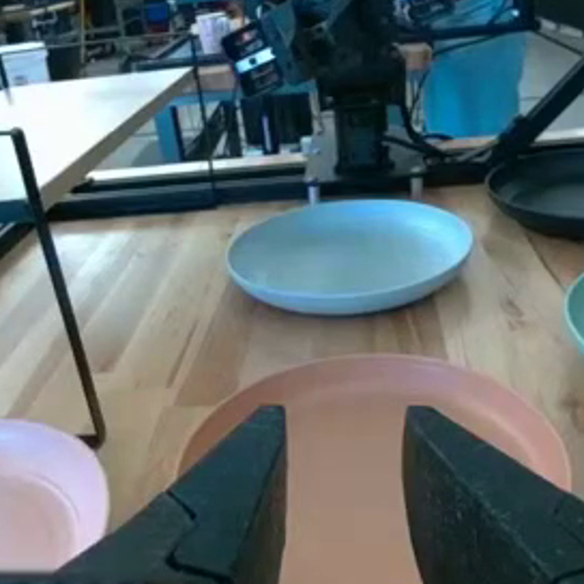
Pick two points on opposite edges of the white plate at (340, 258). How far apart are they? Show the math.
Physical size ~ 19.4 cm
Opposite edges: (228, 257), (466, 257)
Size in the image = 466 - 228 = 238 px
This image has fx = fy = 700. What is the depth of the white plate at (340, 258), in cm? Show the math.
Distance from the camera = focal length * physical size / size in the image = 700 * 19.4 / 238 = 57.1 cm
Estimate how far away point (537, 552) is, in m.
0.064
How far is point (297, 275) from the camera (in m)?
0.577
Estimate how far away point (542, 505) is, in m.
0.073
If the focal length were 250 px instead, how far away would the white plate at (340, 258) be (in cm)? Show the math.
Distance from the camera = focal length * physical size / size in the image = 250 * 19.4 / 238 = 20.4 cm
